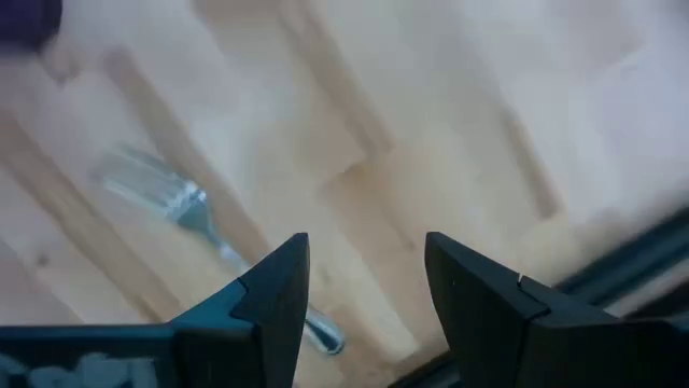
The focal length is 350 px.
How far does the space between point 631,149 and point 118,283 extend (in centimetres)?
34.5

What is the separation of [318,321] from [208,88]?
164 millimetres

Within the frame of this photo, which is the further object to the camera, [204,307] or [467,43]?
[467,43]

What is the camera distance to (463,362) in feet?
0.271

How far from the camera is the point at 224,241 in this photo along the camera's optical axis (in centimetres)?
22.1

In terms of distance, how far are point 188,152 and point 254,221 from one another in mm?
57

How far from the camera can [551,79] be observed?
0.710 feet

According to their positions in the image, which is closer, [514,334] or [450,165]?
[514,334]

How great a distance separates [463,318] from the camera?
81 millimetres

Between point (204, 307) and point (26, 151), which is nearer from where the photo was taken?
point (204, 307)

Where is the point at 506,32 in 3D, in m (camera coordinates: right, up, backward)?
(0.099, 0.095, -0.209)

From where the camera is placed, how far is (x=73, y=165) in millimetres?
204

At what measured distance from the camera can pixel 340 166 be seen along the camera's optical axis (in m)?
0.217

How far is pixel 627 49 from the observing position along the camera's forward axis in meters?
0.216

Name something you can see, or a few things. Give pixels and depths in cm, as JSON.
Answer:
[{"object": "fork", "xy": [178, 199], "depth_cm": 21.3}]

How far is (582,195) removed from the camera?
23.4cm

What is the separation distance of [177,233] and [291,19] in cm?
14.5

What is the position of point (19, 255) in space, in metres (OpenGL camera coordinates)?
(-0.198, -0.040, -0.212)
